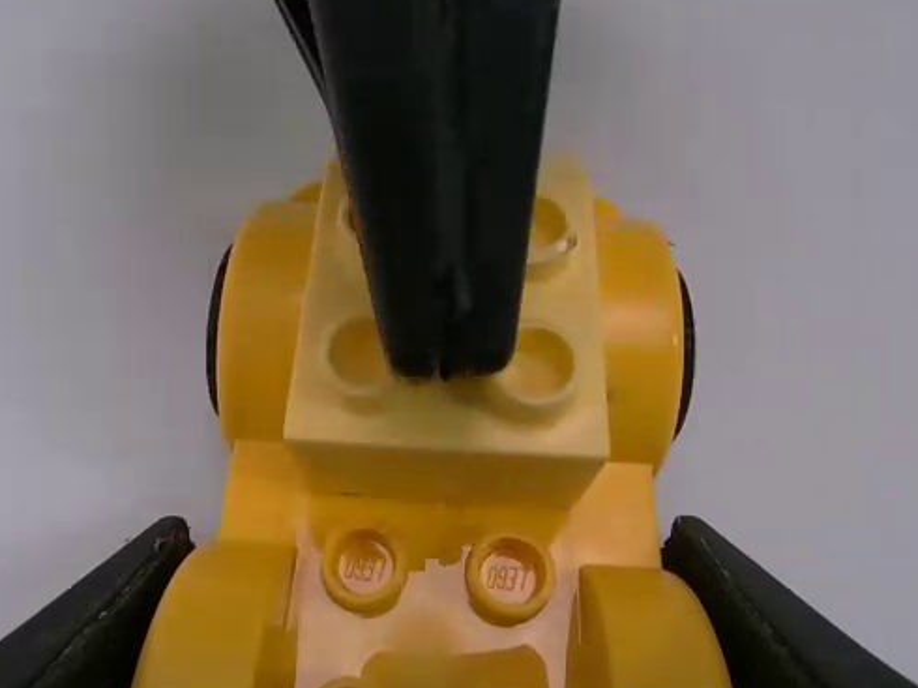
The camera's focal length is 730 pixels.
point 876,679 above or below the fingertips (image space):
Below.
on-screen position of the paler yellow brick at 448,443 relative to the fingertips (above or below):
Above.
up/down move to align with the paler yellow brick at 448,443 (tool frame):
Up: 2.8 cm.
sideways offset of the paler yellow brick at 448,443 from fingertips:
Right: 0.3 cm.
